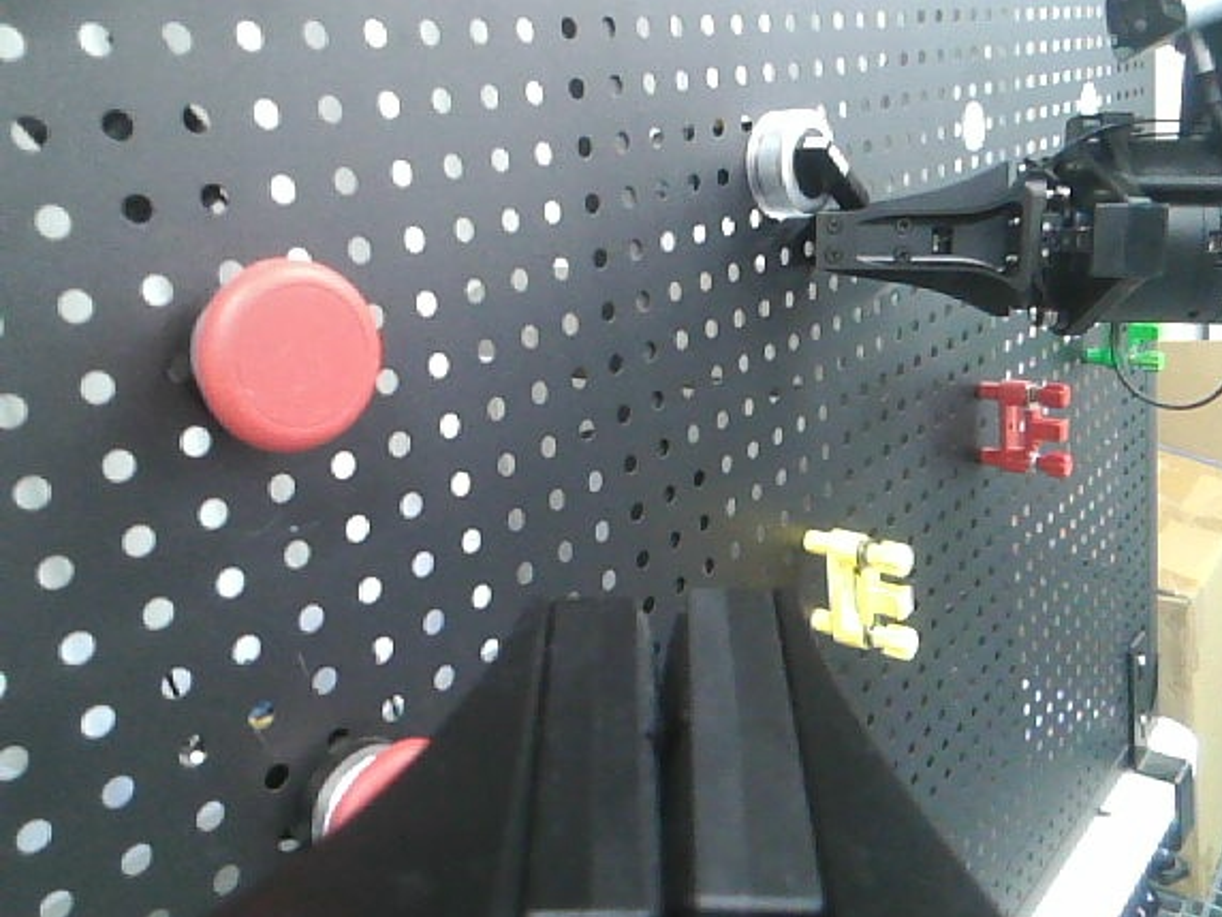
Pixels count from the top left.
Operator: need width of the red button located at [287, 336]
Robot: Around 0.037 metres across.
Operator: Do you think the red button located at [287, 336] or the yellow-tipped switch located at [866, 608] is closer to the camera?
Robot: Should be the red button.
